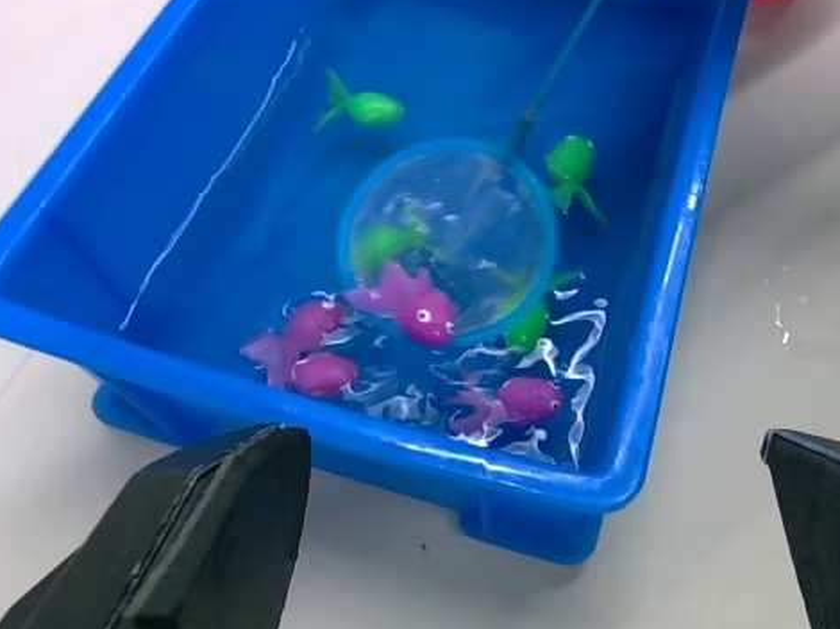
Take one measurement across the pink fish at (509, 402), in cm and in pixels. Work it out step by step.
Actual size ≈ 2.9 cm
Edges: (469, 408), (561, 395)
Size in the image = √((561 − 469)² + (408 − 395)²) = 93 px
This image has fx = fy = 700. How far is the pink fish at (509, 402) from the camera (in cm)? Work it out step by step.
Distance from the camera = focal length × actual size / size in the image = 700 × 2.9 / 93 = 21.8 cm
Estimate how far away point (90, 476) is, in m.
0.233
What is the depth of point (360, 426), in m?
0.169
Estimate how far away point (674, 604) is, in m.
0.221
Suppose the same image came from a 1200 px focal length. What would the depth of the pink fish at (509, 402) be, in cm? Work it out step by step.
Distance from the camera = focal length × actual size / size in the image = 1200 × 2.9 / 93 = 37.4 cm
